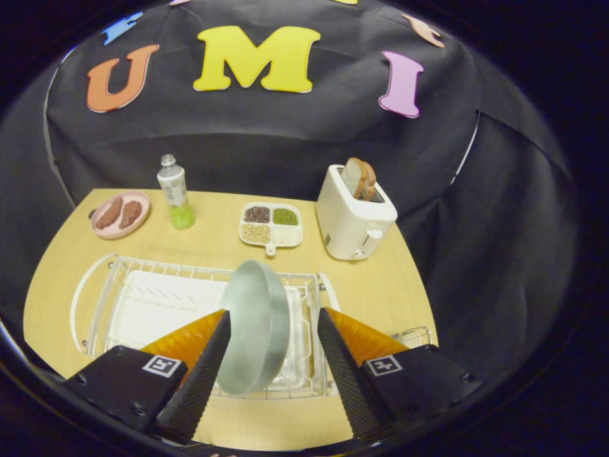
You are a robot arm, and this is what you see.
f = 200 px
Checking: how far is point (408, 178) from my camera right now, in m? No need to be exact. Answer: roughly 0.75 m
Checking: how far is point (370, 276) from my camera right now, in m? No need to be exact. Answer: roughly 0.49 m
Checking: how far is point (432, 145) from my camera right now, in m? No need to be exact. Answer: roughly 0.63 m
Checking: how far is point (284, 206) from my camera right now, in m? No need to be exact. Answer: roughly 0.61 m
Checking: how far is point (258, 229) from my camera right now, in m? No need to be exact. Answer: roughly 0.52 m
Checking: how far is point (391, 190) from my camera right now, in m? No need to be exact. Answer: roughly 0.79 m
